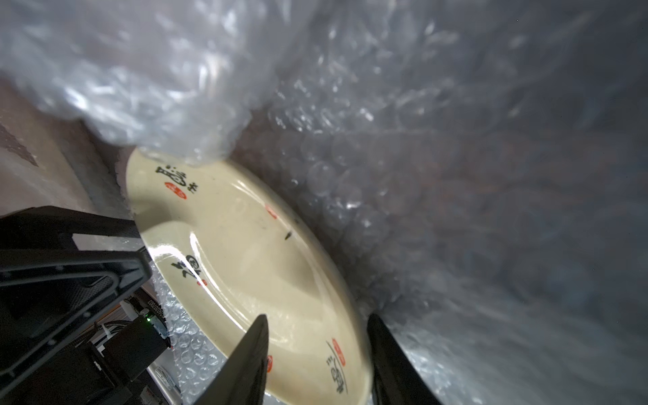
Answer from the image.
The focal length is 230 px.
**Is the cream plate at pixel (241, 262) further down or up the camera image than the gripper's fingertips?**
up

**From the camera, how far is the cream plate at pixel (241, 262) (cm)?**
13.1

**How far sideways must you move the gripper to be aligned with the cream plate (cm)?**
left 4.5

